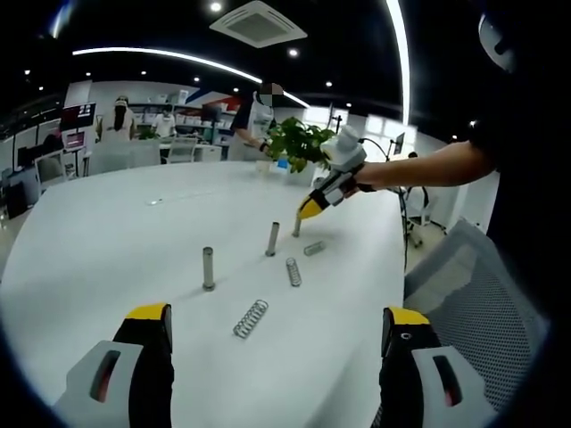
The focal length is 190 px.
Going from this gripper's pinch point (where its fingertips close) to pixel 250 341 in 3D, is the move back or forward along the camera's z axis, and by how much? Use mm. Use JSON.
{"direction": "forward", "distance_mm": 44}

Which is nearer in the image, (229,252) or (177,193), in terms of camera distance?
(229,252)

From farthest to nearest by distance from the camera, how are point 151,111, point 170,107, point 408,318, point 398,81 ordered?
1. point 170,107
2. point 151,111
3. point 398,81
4. point 408,318

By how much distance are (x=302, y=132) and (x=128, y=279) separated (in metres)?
0.842

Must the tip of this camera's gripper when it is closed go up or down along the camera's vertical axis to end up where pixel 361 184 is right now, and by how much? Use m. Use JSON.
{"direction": "up", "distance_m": 0.130}

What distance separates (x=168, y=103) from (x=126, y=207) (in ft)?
16.197

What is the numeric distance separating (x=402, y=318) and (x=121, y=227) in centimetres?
43.8

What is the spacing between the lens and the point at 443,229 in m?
3.564

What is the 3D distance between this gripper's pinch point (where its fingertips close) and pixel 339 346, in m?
0.108

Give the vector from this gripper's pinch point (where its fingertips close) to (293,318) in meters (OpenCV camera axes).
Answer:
(0.009, 0.054, 0.081)

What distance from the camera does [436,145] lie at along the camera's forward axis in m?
3.328

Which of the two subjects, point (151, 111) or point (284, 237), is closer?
point (284, 237)

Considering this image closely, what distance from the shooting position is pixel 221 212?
17.20 inches

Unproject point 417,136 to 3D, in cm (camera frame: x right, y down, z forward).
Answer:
(349.2, -216.8, 358.2)

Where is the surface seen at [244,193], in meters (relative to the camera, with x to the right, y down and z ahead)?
(-0.127, -0.089, 0.613)

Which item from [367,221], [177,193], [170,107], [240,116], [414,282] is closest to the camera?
[414,282]

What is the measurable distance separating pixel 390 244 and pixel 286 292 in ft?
1.139

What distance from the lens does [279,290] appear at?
23.8 cm

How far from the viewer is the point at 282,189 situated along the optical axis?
759mm

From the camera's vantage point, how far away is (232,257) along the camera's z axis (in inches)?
11.30

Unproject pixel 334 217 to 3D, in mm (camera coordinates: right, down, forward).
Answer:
(155, -12, 553)

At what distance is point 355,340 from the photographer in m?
0.173

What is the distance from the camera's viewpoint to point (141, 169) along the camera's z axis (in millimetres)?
751

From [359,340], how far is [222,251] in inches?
9.46

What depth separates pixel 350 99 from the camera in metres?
3.924

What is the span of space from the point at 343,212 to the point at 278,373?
557 millimetres

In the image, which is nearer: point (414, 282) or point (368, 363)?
point (368, 363)
